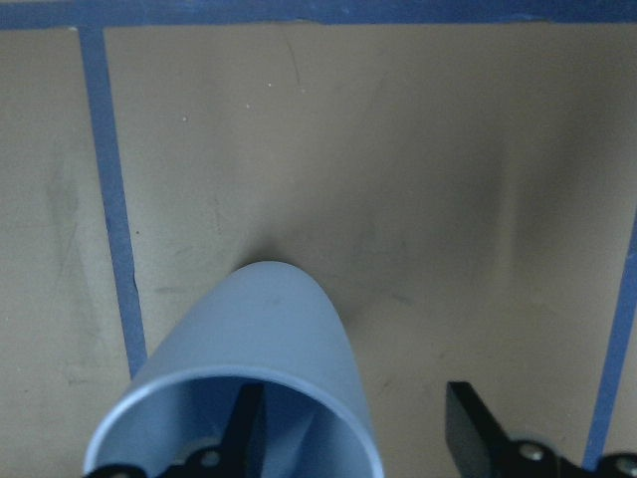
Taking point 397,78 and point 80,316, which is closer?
point 397,78

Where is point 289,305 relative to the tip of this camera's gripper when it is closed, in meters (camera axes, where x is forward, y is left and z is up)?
(-0.004, 0.023, 0.037)

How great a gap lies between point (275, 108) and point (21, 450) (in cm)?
22.7

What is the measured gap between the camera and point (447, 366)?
227 mm

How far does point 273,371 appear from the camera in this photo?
0.110m

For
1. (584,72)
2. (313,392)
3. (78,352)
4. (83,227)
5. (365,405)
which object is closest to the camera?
(313,392)

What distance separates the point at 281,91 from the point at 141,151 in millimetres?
64

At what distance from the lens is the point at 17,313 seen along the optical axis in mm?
218

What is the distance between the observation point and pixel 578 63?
18.3cm

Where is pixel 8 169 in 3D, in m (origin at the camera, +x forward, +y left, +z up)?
(0.196, 0.136, 0.028)

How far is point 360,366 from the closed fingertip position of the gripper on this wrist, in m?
0.068

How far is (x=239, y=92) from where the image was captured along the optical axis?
0.186 metres

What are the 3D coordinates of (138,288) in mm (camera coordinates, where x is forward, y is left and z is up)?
(214, 86, -24)

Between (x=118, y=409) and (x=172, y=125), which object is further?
(x=172, y=125)

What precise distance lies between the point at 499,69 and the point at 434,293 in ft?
0.328

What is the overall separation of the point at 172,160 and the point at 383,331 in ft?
0.405

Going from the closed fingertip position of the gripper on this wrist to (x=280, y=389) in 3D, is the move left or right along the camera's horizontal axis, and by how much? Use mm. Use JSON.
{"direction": "left", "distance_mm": 30}

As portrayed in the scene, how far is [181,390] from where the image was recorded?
172 millimetres

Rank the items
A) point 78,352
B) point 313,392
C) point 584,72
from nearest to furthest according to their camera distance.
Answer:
point 313,392, point 584,72, point 78,352

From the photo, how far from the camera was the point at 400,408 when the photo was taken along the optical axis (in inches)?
9.24

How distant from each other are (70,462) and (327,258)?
0.182 m

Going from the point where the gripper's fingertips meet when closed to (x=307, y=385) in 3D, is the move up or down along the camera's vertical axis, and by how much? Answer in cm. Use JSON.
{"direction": "up", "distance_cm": 2.4}

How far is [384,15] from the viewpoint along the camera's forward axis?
177 mm

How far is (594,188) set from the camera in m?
0.199

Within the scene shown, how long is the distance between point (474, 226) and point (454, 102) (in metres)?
0.055

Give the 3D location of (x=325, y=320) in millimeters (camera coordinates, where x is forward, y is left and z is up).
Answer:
(165, 0, -30)

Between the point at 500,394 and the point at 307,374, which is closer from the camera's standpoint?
the point at 307,374
